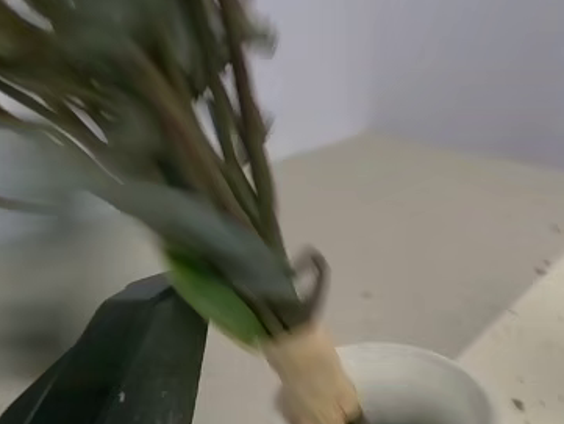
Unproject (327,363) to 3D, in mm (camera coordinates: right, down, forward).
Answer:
(9, 29, 118)

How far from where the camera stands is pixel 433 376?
135mm

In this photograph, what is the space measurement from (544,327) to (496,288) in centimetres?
6.2

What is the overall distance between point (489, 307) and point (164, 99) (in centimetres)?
38.8

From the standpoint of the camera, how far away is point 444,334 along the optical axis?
1.312 ft

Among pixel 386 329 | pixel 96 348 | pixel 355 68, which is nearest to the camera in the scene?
pixel 96 348

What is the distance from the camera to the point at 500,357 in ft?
1.21

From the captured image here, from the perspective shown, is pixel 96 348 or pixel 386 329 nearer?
pixel 96 348

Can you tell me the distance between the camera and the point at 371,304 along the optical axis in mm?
440

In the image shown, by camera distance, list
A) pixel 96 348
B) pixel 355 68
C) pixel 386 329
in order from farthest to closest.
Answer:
pixel 355 68
pixel 386 329
pixel 96 348

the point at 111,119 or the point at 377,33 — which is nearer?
the point at 111,119

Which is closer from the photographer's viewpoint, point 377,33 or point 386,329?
point 386,329

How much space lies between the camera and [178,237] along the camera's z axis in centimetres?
9.5

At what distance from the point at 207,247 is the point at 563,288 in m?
0.43

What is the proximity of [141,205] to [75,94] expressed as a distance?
18 mm

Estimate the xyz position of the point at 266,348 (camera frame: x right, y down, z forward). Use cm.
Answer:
(-0.3, 2.5, 11.1)

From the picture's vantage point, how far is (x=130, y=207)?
93 millimetres

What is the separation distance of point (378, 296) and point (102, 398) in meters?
0.40

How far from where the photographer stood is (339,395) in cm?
12.0

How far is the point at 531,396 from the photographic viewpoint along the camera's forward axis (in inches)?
13.03

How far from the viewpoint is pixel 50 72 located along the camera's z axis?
0.09 m

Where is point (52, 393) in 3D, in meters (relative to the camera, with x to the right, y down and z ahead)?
(-0.025, 0.020, 0.069)

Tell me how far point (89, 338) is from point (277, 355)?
1.69 inches
